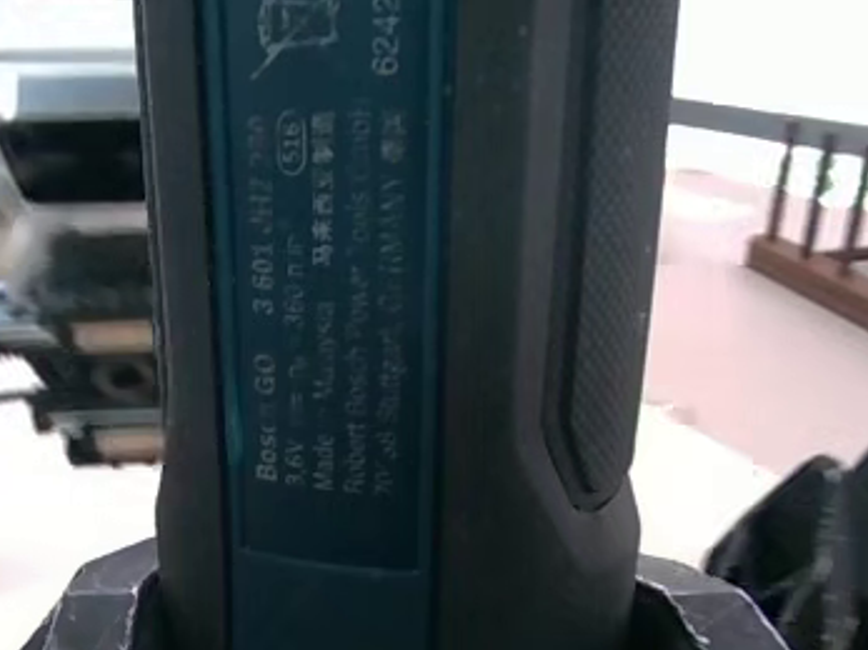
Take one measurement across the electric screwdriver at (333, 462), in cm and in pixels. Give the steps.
Real span ≈ 3.2 cm
Opposite edges: (166, 462), (629, 462)
Apparent span = 629 - 166 = 463 px
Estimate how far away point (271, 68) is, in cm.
5.9
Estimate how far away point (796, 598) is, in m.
0.174
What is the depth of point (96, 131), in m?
0.193
